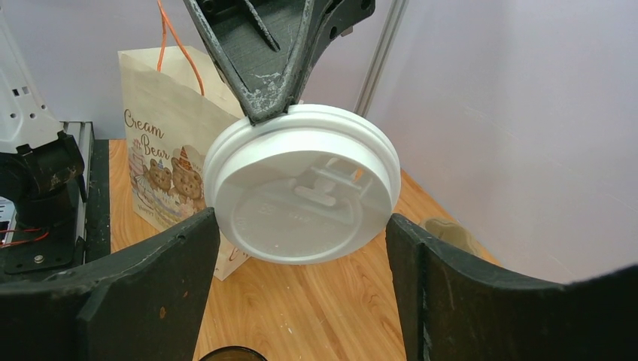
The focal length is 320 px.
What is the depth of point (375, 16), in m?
0.87
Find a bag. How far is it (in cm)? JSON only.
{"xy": [176, 119], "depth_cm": 39.2}
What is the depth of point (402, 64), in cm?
89.0
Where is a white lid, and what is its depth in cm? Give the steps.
Pixel: (302, 212)
Edge pixels: (213, 207), (398, 161)
Span in the image = √((398 − 213)² + (207 − 161)²) = 191 px
True span ≈ 7.8 cm
Depth = focal length × true span ÷ span in the image = 320 × 7.8 ÷ 191 = 13.1 cm
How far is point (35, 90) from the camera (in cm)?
39.1
